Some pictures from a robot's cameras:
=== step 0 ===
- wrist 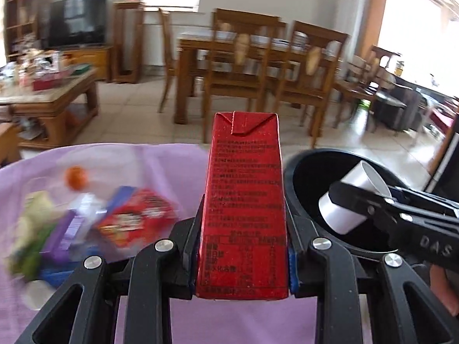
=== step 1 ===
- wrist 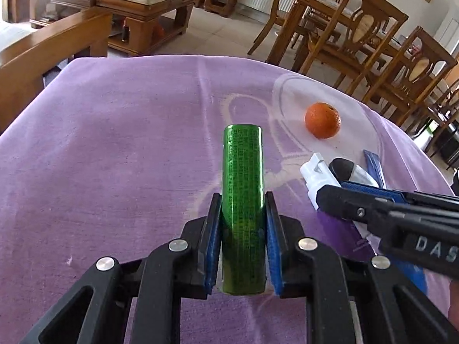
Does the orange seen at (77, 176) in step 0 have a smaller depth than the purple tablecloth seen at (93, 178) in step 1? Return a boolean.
false

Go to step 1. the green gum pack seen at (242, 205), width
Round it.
2 centimeters

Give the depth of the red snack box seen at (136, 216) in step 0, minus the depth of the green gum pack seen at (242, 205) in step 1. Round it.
13 centimeters

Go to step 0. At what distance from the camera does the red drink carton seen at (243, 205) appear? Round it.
9 centimeters

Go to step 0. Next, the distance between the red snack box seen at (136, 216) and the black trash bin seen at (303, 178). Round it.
30 centimeters

